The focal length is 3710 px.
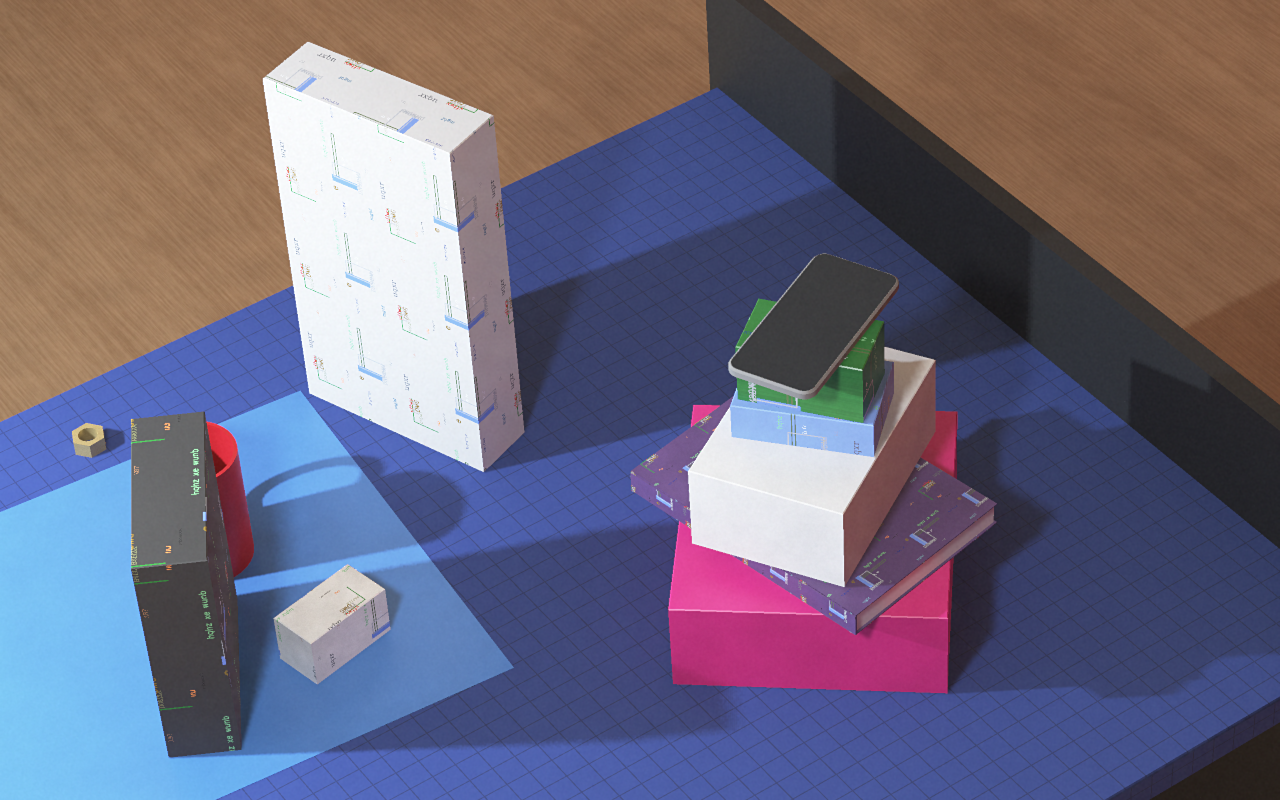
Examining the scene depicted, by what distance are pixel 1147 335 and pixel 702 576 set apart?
428 millimetres

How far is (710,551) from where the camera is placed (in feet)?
9.367

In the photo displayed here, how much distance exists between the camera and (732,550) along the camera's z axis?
2817 millimetres

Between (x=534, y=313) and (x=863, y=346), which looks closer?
(x=863, y=346)

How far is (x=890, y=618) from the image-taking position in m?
2.795

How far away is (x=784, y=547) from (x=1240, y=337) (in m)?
1.398

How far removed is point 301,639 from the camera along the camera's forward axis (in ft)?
9.388

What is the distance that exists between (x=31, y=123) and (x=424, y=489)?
157.3cm

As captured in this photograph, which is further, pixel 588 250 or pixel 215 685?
pixel 588 250

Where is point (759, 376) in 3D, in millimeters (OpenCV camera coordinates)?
(87, -17, 2713)

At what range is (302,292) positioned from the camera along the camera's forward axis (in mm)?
3056

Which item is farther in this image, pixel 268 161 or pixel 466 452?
pixel 268 161

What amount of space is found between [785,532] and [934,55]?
1.784 meters

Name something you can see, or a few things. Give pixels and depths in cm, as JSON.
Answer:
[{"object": "box", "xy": [397, 253], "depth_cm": 294.6}, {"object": "phone", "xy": [813, 326], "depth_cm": 275.2}]

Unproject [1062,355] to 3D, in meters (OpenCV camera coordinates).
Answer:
(0.353, -0.037, 3.101)

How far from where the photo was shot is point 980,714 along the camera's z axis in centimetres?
282.7

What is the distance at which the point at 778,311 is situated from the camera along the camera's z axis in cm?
276.6

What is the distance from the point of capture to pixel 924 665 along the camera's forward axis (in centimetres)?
282.6
